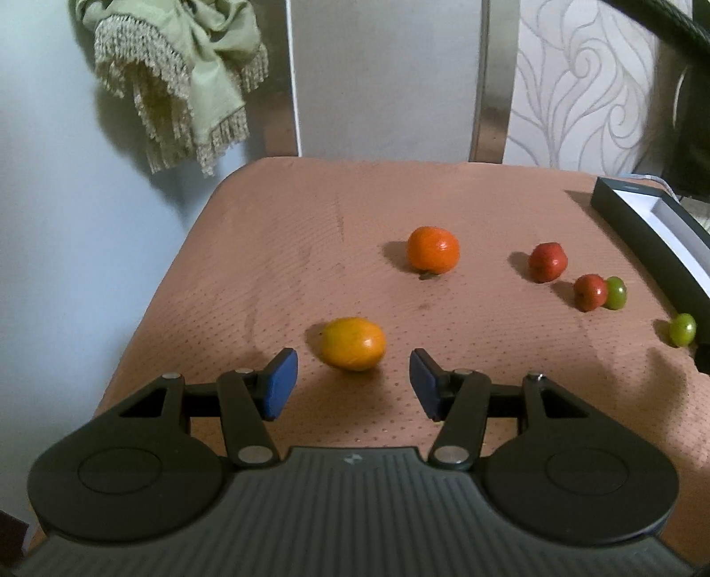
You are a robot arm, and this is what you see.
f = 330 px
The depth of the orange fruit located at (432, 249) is 10 inches.
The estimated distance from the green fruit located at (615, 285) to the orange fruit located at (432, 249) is 7 inches.
